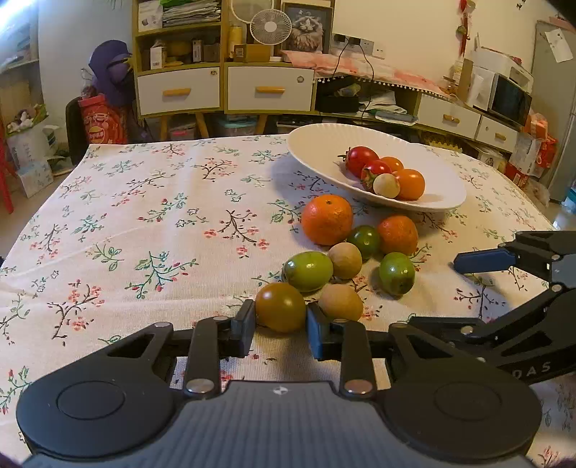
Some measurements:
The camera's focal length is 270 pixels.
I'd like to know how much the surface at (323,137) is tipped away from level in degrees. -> 30°.
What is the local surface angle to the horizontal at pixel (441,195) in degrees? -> 28°.
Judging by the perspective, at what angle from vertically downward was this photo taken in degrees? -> 49°.
